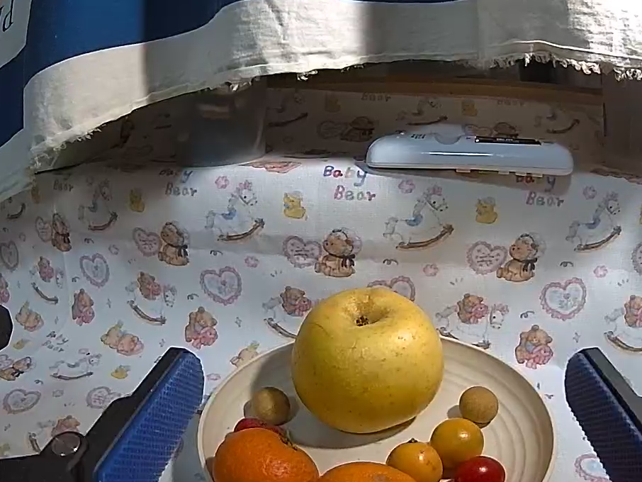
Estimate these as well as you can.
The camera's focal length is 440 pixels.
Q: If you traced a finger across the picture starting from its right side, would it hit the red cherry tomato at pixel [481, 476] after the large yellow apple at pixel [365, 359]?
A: No.
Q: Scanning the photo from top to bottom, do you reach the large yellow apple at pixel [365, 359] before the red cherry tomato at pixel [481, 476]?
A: Yes.
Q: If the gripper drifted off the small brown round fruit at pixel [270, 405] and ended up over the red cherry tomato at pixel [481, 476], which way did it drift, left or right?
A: Right.
